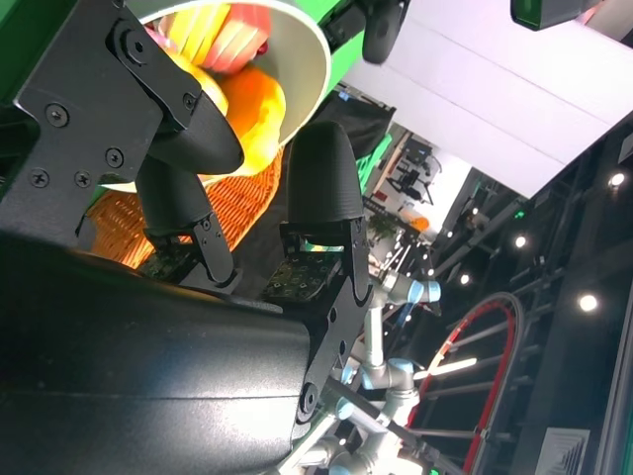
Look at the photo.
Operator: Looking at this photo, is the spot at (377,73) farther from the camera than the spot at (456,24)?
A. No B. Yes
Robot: B
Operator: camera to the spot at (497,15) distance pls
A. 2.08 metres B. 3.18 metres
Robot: A
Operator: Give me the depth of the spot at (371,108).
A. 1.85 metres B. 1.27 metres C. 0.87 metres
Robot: B
